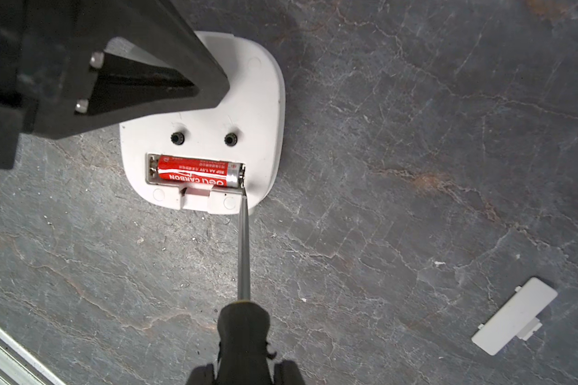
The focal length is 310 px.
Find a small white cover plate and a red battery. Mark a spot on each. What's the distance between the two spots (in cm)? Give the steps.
Small white cover plate: pixel (248, 114), depth ~ 16.5 cm
Red battery: pixel (181, 169), depth ~ 18.1 cm
Gap in the image plane ~ 4.6 cm
Depth gap = 18.1 - 16.5 = 1.6 cm
Straight-line distance = sqrt(gap in the image plane**2 + depth gap**2) = sqrt(4.6**2 + 1.6**2) = 4.9 cm
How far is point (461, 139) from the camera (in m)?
0.187
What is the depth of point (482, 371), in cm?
22.9
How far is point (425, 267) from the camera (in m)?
0.212
